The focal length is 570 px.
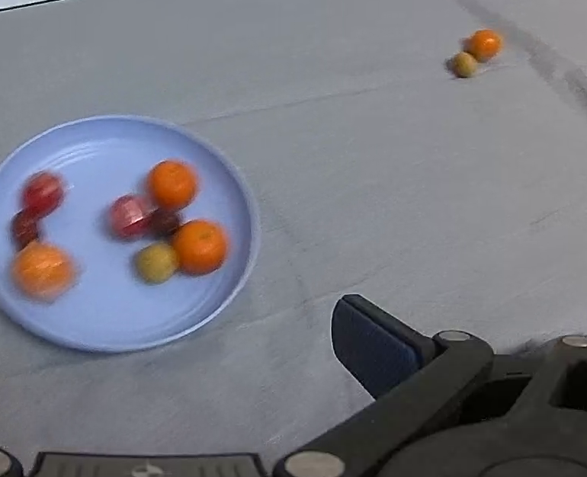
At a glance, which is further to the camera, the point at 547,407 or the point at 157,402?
the point at 157,402

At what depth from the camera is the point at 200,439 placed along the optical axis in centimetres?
33.5

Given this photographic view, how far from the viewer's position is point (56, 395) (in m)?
0.325

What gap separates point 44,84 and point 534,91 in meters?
0.525

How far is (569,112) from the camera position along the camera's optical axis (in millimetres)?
591

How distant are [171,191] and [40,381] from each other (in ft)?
0.537

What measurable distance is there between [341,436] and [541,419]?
0.101 feet

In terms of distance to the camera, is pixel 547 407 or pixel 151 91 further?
pixel 151 91

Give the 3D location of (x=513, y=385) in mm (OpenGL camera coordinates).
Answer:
(41, -27, -95)

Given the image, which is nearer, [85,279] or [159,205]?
[85,279]

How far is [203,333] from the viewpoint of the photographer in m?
0.373

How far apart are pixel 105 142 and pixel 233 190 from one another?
0.111 m

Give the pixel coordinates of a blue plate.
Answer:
(222, 178)

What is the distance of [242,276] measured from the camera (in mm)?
380

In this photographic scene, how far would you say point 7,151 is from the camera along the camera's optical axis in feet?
1.355

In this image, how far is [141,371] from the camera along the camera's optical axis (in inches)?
13.71

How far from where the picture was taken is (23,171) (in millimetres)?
389

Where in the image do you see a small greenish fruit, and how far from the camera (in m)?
(464, 64), 0.585 m

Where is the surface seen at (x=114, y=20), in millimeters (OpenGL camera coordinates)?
(-177, 222, -525)
